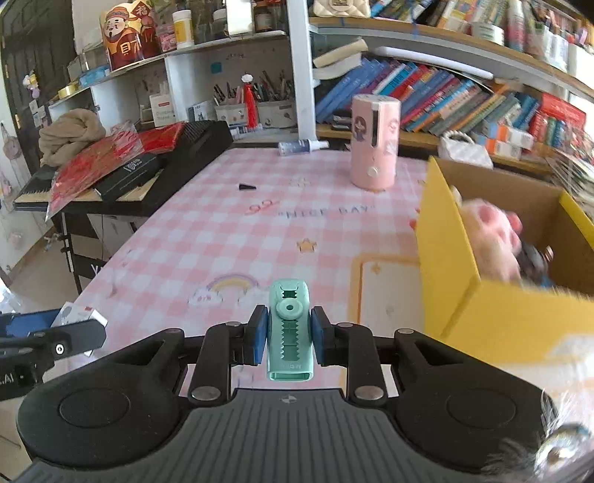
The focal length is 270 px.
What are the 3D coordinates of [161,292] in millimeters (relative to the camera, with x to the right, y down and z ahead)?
(-158, 58, 324)

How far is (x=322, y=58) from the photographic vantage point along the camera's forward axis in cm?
55.6

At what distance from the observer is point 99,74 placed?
2.353 ft

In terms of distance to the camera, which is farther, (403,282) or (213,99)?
(213,99)

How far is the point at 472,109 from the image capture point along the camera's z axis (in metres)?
0.54

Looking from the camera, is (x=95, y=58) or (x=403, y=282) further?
(x=95, y=58)

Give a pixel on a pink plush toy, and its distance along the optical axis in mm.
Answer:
[489,230], 197 mm

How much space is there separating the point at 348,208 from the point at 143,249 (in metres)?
0.33

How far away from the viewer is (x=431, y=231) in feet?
0.95

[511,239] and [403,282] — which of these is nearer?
[511,239]

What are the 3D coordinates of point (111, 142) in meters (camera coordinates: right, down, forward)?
(-0.560, -0.335, 0.718)

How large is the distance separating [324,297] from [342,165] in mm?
362

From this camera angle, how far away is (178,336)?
82 mm

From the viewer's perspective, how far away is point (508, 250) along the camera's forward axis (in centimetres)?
19.5

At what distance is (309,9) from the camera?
0.46 metres

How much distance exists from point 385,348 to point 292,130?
80.2 cm

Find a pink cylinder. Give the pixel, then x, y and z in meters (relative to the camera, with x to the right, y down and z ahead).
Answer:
[374, 141], at (0.146, -0.172, 0.418)

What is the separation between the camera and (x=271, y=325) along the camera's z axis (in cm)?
11.9

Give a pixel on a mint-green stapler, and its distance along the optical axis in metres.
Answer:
(289, 327), 0.119 metres

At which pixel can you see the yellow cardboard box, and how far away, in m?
(494, 308), 0.157 m

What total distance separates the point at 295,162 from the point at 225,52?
0.60 m

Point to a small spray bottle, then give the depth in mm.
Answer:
[300, 147], 621 mm
